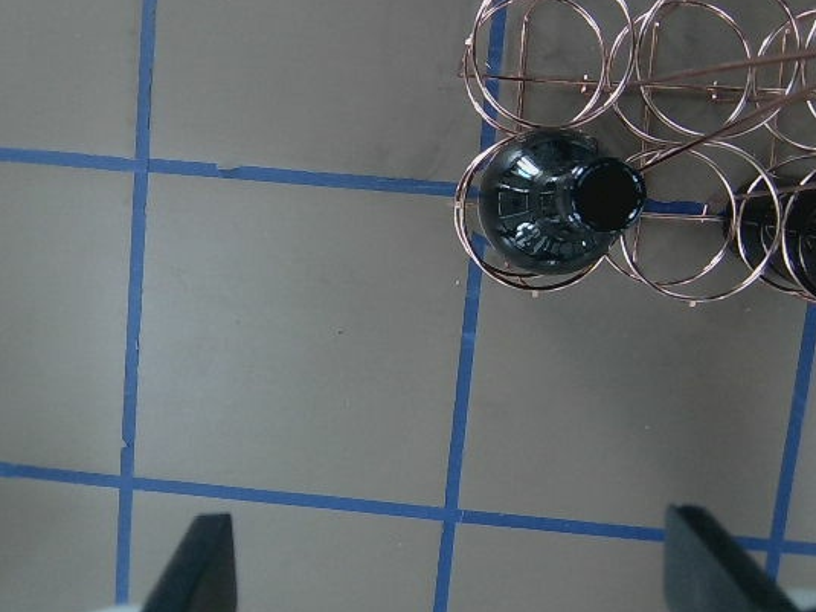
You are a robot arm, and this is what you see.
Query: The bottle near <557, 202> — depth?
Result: 26.4 cm
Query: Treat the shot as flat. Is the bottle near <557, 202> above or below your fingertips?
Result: above
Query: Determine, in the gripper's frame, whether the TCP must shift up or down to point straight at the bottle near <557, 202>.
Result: up
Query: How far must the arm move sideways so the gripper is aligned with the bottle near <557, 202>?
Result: 4.9 cm to the right
